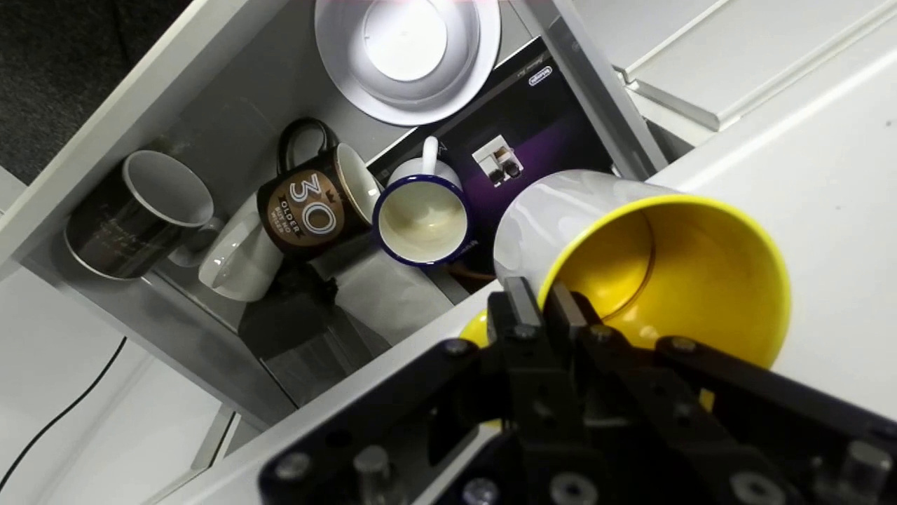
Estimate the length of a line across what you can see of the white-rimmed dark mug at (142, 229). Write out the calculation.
Actual size ≈ 13.0 cm
Edge pixels: (99, 275), (195, 174)
Size in the image = sqrt((195 - 99)^2 + (275 - 174)^2) = 139 px
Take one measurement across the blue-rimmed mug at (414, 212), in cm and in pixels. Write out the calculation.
Actual size ≈ 9.2 cm
Edge pixels: (376, 235), (461, 186)
Size in the image = sqrt((461 - 376)^2 + (235 - 186)^2) = 98 px
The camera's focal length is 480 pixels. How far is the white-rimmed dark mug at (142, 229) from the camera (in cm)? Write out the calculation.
Distance = focal length * actual size / size in the image = 480 * 13.0 / 139 = 44.9 cm
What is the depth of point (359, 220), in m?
0.432
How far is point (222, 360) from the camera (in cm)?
57.9
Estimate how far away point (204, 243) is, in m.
0.528
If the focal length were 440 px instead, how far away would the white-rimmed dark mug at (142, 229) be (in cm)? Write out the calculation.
Distance = focal length * actual size / size in the image = 440 * 13.0 / 139 = 41.2 cm
